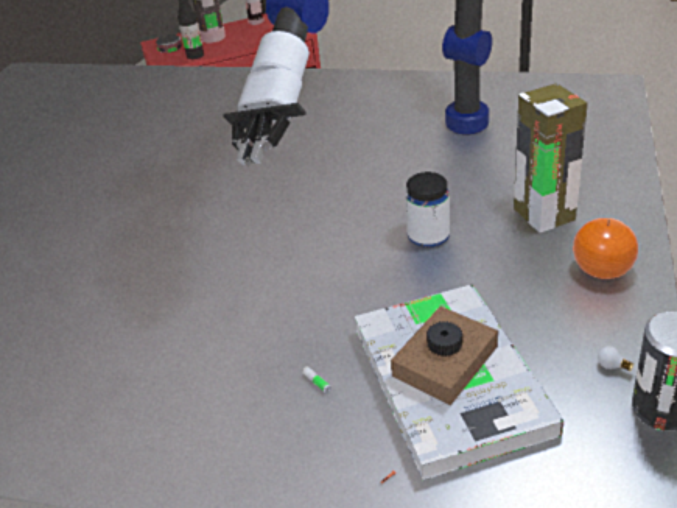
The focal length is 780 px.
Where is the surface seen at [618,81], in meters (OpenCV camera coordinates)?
(0.541, -0.332, 1.484)

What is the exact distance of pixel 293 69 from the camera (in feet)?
3.227

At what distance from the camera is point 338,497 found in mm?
833

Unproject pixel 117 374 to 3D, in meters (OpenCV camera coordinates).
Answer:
(-0.281, 0.153, 1.003)

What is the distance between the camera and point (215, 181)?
4.395 feet

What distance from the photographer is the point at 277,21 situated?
102.5 cm

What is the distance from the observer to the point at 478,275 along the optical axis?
108.6 centimetres

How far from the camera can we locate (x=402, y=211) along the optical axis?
1220mm

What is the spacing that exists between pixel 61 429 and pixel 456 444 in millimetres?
467

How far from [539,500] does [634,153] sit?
69.6 cm

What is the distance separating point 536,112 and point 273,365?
485 millimetres

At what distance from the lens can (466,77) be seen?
52.21 inches

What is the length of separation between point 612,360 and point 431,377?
0.220 metres

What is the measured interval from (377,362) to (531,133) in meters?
0.394

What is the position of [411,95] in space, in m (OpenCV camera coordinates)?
(0.144, -0.311, 1.518)

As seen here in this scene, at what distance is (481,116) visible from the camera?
1364mm

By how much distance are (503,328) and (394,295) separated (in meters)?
0.155

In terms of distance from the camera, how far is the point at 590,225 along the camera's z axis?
1033 millimetres
